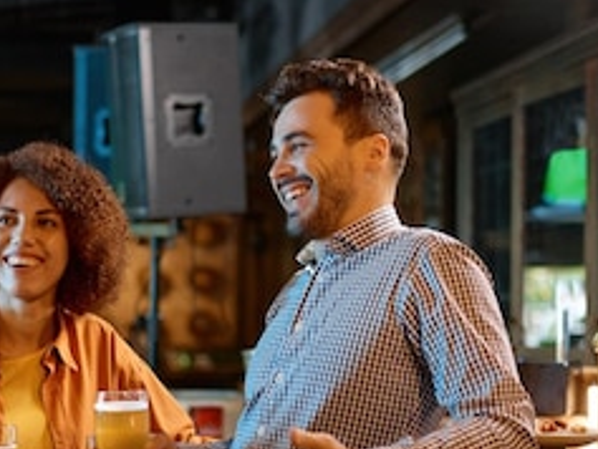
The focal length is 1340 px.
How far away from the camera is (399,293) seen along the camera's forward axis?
6.58 ft

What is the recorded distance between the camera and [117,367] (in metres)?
2.34

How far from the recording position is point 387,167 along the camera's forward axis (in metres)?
2.20

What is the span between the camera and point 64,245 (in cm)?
233

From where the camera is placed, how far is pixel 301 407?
2.07m

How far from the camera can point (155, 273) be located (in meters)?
4.98

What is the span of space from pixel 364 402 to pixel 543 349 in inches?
169

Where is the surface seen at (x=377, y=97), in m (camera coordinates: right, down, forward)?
(0.12, -0.20, 2.17)

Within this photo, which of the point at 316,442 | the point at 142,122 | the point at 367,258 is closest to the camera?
the point at 316,442

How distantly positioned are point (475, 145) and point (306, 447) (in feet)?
17.6

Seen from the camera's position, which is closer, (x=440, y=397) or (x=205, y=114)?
(x=440, y=397)

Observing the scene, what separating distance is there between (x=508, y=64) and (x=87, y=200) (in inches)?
167

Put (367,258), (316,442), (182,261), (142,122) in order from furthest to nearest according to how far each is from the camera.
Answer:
(182,261) → (142,122) → (367,258) → (316,442)

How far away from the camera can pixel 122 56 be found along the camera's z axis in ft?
17.5

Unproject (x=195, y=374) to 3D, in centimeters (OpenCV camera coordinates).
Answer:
(-67, 97, 863)

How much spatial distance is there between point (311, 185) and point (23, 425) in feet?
2.02

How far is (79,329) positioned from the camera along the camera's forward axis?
7.65 feet

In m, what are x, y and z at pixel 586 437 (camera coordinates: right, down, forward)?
(0.54, 0.40, 2.56)

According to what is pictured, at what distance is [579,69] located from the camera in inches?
220

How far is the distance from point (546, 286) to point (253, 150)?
12.8 feet

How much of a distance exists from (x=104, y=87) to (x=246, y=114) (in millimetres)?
3187

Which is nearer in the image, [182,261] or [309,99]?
[309,99]

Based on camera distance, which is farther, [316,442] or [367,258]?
[367,258]
